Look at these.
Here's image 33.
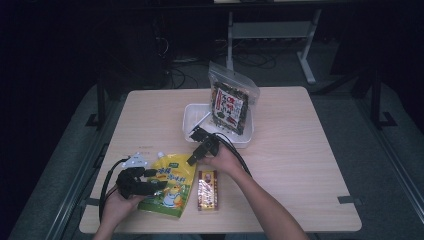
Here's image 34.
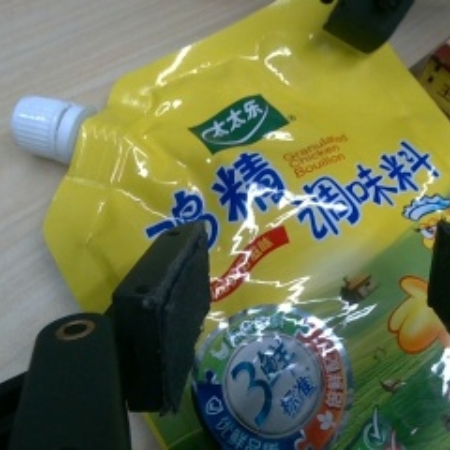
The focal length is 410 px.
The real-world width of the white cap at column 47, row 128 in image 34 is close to 2.1cm.
